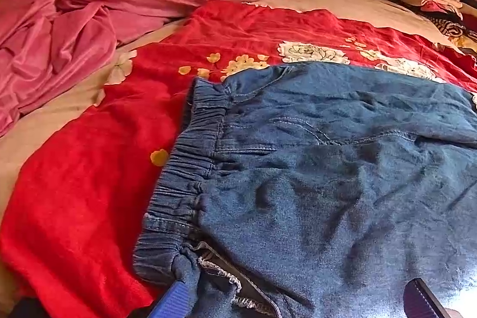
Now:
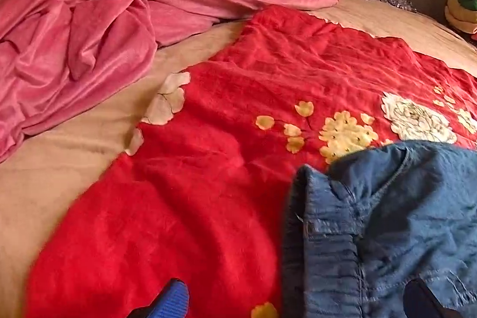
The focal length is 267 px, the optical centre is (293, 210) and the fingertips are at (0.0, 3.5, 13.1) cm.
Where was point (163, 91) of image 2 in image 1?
[118, 63]
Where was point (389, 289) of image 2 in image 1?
[240, 126]
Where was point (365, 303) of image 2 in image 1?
[220, 134]
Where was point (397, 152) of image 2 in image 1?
[278, 69]
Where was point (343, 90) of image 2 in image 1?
[247, 43]
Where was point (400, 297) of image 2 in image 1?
[247, 130]
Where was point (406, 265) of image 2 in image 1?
[257, 114]
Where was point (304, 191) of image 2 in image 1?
[193, 89]
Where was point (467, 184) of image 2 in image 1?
[348, 84]
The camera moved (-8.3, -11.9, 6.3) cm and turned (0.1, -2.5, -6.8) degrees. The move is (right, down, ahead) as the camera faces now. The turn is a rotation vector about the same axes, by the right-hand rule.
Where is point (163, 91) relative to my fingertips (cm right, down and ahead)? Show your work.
In image 1: (118, 63)
Lens distortion: too large to triangulate
Depth ≈ 22.8 cm
Right of the camera ≈ -13.2 cm
Down from the camera ≈ -12.1 cm
From the fingertips = (right, down, depth) - fingertips = (-13.2, -12.1, 22.8) - (0.0, 3.5, 13.1) = (-13.2, -15.6, 9.7) cm
Between the fingers? no
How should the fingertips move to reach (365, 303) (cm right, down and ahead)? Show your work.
In image 1: (220, 134)
Lens distortion: too large to triangulate
Depth ≈ 14.1 cm
Right of the camera ≈ 4.1 cm
Down from the camera ≈ 5.3 cm
From the fingertips = (right, down, depth) - fingertips = (4.1, 5.3, 14.1) - (0.0, 3.5, 13.1) = (4.1, 1.8, 1.0) cm
Between the fingers? no
